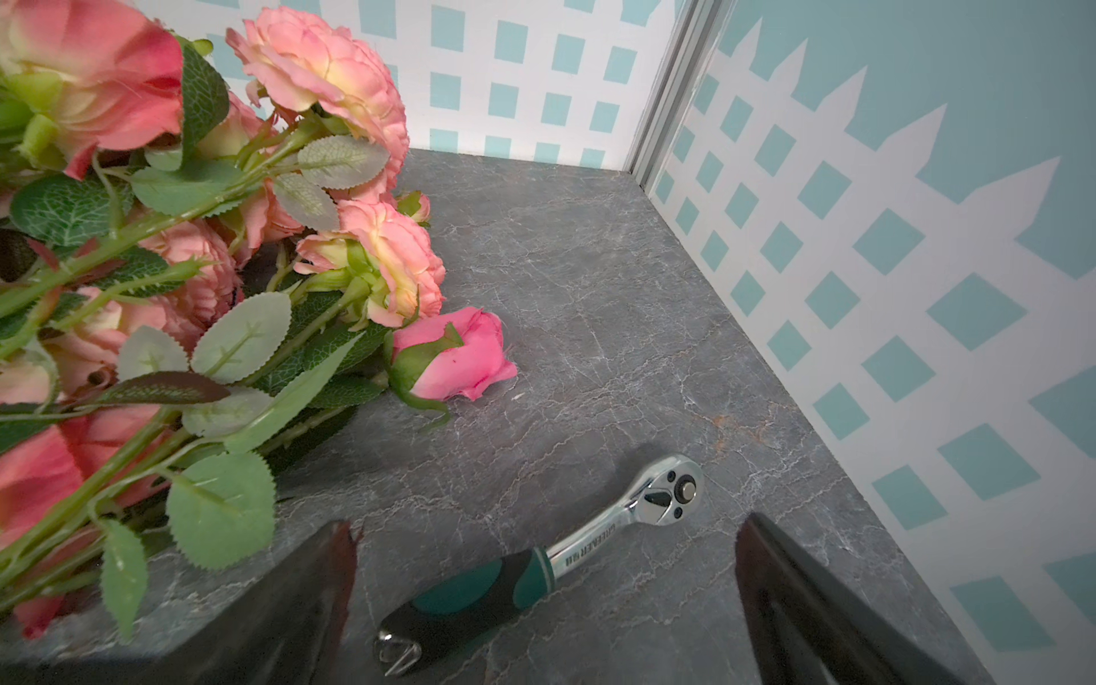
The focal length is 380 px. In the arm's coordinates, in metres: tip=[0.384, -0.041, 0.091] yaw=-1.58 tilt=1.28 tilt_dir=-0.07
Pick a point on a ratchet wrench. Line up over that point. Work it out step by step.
Ratchet wrench: at (534, 569)
Going straight down, the gripper lands at: (504, 618)
Offset right in the picture ≈ 0.011 m
Offset up in the picture ≈ 0.015 m
Picture right, in the arm's axes = (cos(yaw), sin(yaw)) = (cos(-1.58), sin(-1.58)) = (-0.009, -1.000)
Picture up, in the arm's axes = (-sin(yaw), cos(yaw)) = (1.000, -0.009)
Move = offset right * picture right + offset up * picture up = 0.011 * (-0.009, -1.000) + 0.015 * (1.000, -0.009) = (0.015, -0.011) m
Goal = tip + move = (0.384, -0.041) + (0.015, -0.011) = (0.399, -0.052) m
Distance to move = sqrt(0.015^2 + (-0.011)^2) = 0.019 m
Lined up before the move (within 0.02 m)? 0.019 < 0.02, so yes
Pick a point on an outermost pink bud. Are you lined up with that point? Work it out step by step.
Outermost pink bud: at (453, 355)
Going straight down, the gripper lands at: (504, 618)
Offset right in the picture ≈ -0.035 m
Offset up in the picture ≈ 0.090 m
Picture right, in the arm's axes = (cos(yaw), sin(yaw)) = (cos(-1.58), sin(-1.58)) = (-0.009, -1.000)
Picture up, in the arm's axes = (-sin(yaw), cos(yaw)) = (1.000, -0.009)
Move = offset right * picture right + offset up * picture up = -0.035 * (-0.009, -1.000) + 0.090 * (1.000, -0.009) = (0.090, 0.034) m
Goal = tip + move = (0.384, -0.041) + (0.090, 0.034) = (0.474, -0.007) m
Distance to move = sqrt(0.090^2 + 0.034^2) = 0.096 m
Lined up (within 0.02 m)? 0.096 >= 0.02, so no
